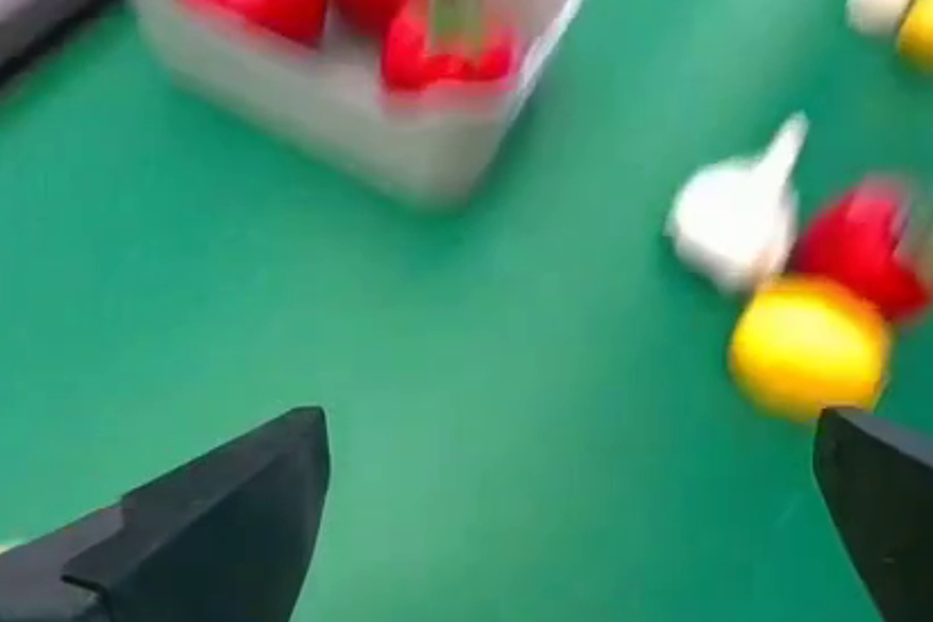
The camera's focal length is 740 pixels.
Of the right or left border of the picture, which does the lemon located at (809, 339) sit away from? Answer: Left
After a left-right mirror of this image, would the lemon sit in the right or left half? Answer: Left
